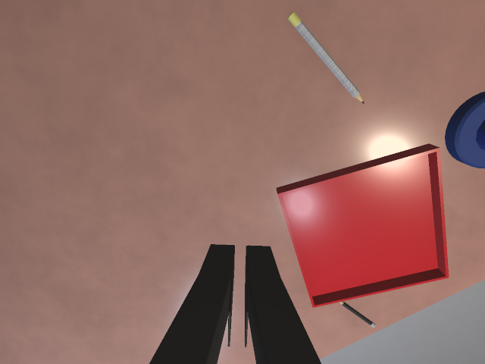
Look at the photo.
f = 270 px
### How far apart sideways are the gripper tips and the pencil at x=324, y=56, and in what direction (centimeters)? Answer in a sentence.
With respect to the gripper tips, the lateral displacement of the pencil at x=324, y=56 is 8.8 centimeters to the right.

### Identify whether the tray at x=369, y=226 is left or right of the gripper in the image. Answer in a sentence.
Aligning the TCP with the tray at x=369, y=226 requires a shift to the right.

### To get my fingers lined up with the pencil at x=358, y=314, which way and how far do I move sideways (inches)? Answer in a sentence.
I need to move sideways to line up with the pencil at x=358, y=314, and the move is 7.2 inches to the right.

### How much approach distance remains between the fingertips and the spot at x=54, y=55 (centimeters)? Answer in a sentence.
Measured along the approach axis, the fingertips are short of the spot at x=54, y=55 by 24.1 centimeters.

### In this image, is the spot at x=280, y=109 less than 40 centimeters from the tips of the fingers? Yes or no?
yes

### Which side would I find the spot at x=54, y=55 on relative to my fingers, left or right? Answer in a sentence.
Measured against the claw, the spot at x=54, y=55 lies left.

